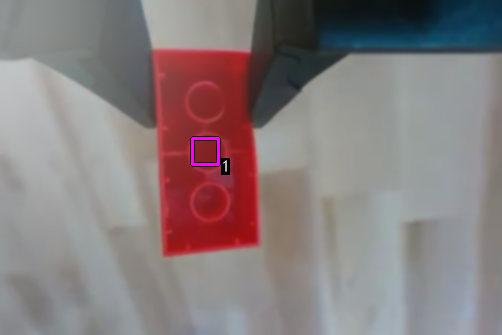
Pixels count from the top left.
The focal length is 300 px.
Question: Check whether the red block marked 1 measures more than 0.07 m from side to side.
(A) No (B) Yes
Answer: (A) No

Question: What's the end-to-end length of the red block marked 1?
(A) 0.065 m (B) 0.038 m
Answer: (A) 0.065 m

